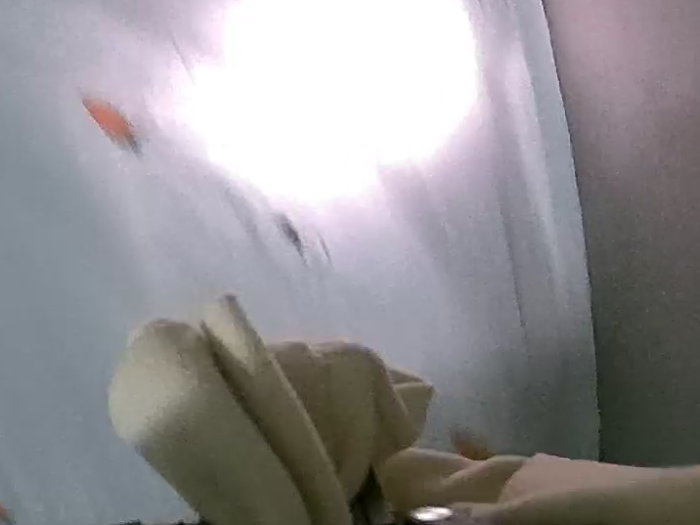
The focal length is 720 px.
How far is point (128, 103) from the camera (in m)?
0.71
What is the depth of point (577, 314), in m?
0.76
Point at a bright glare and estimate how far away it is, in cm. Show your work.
Pixel: (342, 70)
Opposite edges: (199, 136), (466, 7)
Apparent size = √((466 - 199)² + (136 - 7)²) = 297 px
True size ≈ 30.0 cm
Distance from the camera = focal length · true size / apparent size = 720 · 30.0 / 297 = 72.7 cm
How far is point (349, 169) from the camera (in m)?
0.72
